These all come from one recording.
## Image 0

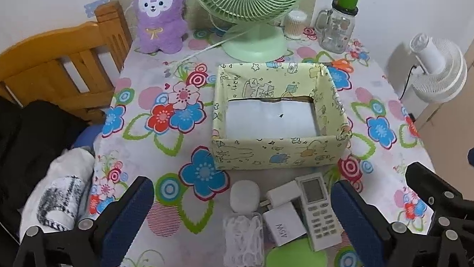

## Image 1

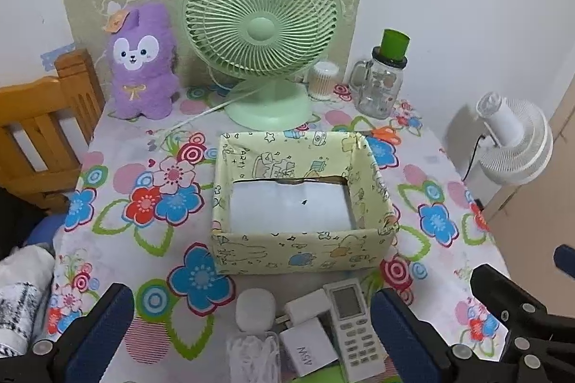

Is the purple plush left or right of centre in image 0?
left
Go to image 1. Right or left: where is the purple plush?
left
